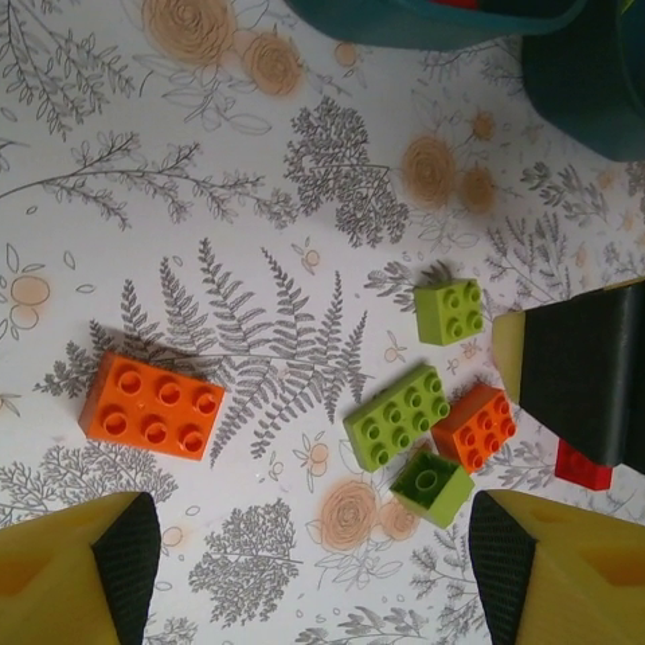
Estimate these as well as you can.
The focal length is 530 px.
How should I move, left or right, to get my gripper in line with the red lego @ (575, 469)?
A. left B. right
B. right
how far in front of the tool tip is the red lego @ (575, 469), along the approach
A. 14 cm B. 9 cm C. 22 cm
C. 22 cm
Relative to the hand, does the separate orange lego @ (140, 406) fall on the left or right?
A. right B. left
B. left
How much distance separates the camera from the separate orange lego @ (140, 406)?
A. 9 cm B. 20 cm C. 4 cm
B. 20 cm
